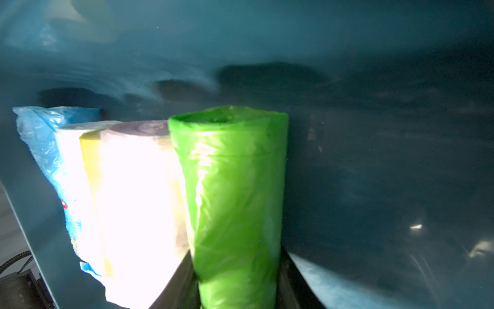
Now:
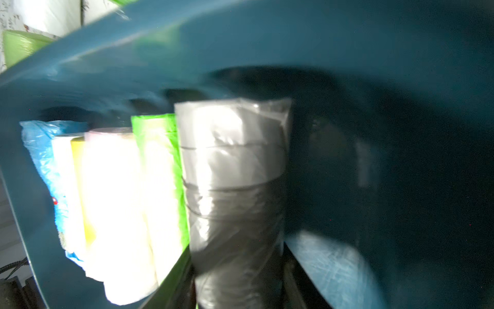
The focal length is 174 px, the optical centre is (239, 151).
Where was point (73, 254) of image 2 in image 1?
[89, 267]
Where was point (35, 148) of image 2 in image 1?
[35, 142]
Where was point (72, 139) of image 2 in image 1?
[81, 135]
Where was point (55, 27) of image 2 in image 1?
out of view
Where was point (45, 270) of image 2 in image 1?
[58, 278]
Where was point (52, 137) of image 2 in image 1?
[56, 129]
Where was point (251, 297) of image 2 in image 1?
moved
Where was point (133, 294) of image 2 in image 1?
out of view
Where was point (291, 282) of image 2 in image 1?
on the gripper
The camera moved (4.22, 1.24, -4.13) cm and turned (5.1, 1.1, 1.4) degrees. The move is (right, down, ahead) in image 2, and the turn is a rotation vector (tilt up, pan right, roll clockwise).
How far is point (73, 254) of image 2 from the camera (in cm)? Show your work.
Same point in image 1: (89, 267)
Lens distortion: small, but non-square pixels can throw off triangulation
Depth by eye ≈ 19.7 cm
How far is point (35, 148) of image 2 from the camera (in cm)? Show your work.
Same point in image 1: (35, 142)
Lens distortion: small
With the camera's turn undone = (35, 142) rotated by (-5.1, -1.1, -1.4) degrees = (27, 163)
Shift in y = 163 - 148 = 15 px
Pixels from centre = 163 - 151 = 12 px
Depth = (focal length · move down - pixels from centre · move ahead) / shift = (174 · 1.24 - 12 · (-4.13)) / 15 = (215.76 - (-49.56)) / 15 = 265.32 / 15 = 17.7 cm
